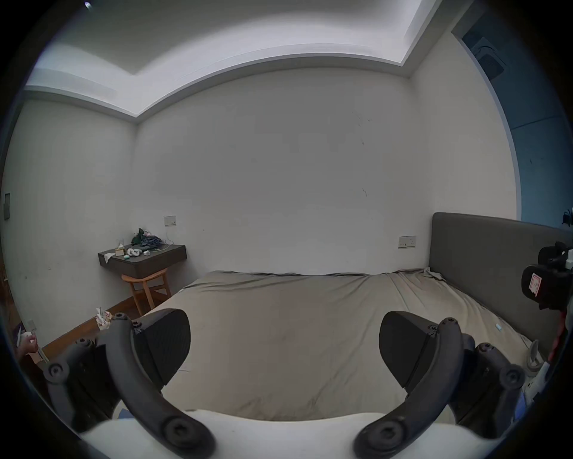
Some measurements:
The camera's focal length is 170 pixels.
The difference in camera distance, pixel [176, 160] minus pixel [372, 292], is 0.40 metres.
Between pixel [232, 195] and pixel [254, 230], the distance is 0.35 metres.
The image puts pixel [254, 230] at a depth of 1.35 metres.
